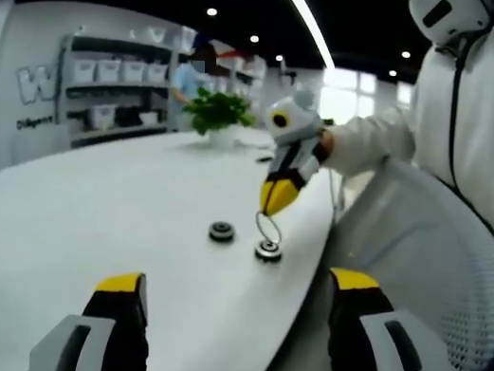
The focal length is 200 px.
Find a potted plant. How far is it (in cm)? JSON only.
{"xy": [216, 111], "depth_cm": 90.6}
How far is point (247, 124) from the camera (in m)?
0.962
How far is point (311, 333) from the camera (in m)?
0.165
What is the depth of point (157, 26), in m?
2.382
